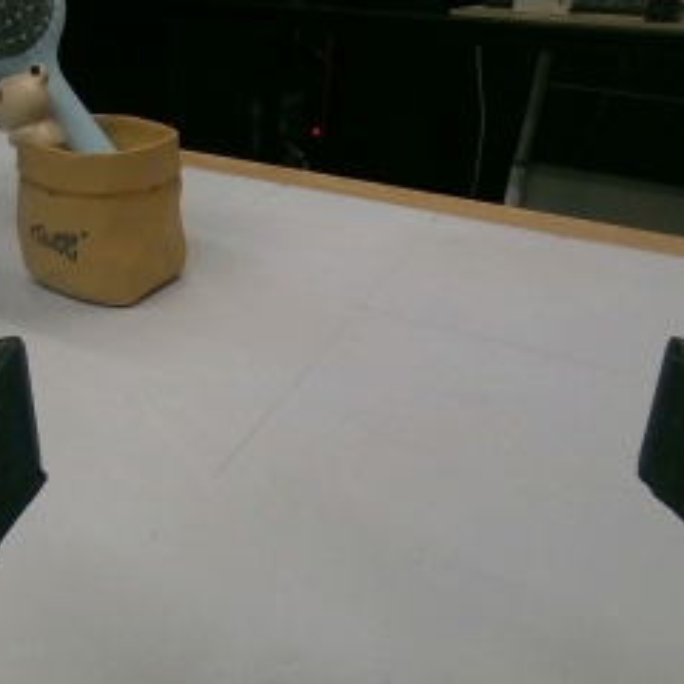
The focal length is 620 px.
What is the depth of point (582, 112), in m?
1.50
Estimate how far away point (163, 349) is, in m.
0.28
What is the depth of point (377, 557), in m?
0.18
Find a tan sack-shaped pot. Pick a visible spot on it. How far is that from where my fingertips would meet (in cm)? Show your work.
Where the fingertips would meet: pixel (335, 378), depth ≈ 11.2 cm
Tan sack-shaped pot: pixel (101, 223), depth ≈ 28.3 cm
Forward = object depth − fingertip depth = 28.3 − 11.2 = 17.1 cm
Right of the fingertips ≈ -9.4 cm
Down from the fingertips ≈ -6.1 cm
Straight-line distance = √(forward² + right² + down²) = √(17.1² + (-9.4)² + (-6.1)²) = 20.4 cm
